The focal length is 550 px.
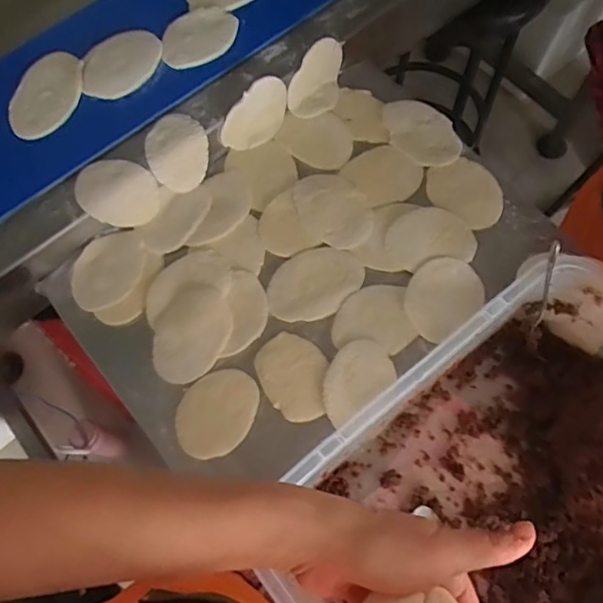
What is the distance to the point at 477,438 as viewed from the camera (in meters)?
0.55

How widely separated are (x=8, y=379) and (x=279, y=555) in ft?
3.74

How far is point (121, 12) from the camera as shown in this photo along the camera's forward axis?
64.7 cm

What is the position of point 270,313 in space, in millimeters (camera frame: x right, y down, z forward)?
(-33, 13, 595)

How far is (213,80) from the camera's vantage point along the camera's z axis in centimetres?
63.7

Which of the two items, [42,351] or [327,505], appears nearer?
[327,505]

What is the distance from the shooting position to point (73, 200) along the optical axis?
587mm

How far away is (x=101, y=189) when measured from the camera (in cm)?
58.0

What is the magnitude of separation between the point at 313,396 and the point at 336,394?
0.95 inches

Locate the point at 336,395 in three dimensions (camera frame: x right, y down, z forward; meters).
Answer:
(0.035, 0.096, 0.566)

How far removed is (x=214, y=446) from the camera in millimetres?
550

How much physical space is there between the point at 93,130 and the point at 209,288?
8.35 inches

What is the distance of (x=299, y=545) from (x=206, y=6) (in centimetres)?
60.5

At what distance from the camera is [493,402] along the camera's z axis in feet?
1.83

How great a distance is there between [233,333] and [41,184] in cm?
25.8

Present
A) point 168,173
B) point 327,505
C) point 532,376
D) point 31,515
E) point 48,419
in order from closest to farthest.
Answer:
point 31,515 → point 327,505 → point 532,376 → point 168,173 → point 48,419

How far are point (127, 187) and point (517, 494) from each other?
499 millimetres

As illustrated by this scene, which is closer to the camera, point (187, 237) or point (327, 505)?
point (327, 505)

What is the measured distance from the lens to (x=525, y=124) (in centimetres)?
144.7

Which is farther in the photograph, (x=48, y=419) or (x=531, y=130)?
(x=531, y=130)

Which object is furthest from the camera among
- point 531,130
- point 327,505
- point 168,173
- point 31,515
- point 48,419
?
point 531,130

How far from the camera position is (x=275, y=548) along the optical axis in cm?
27.5

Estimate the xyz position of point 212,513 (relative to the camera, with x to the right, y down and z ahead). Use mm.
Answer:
(-44, 105, 273)
